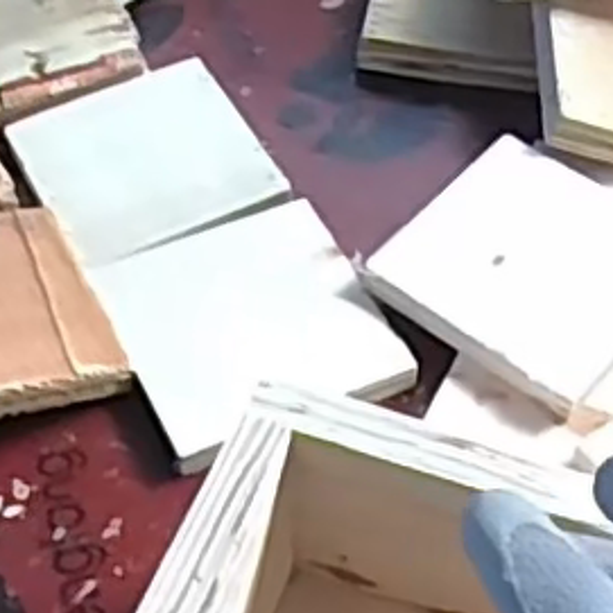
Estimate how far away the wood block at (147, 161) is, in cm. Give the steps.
Opposite edges: (39, 201), (247, 123)
Physical size ≈ 9.1 cm
Size in pixels = √((247 − 39)² + (201 − 123)²) = 222 px
Focal length ≈ 1270 px
Depth = focal length × physical size ÷ size in pixels = 1270 × 9.1 ÷ 222 = 52.1 cm
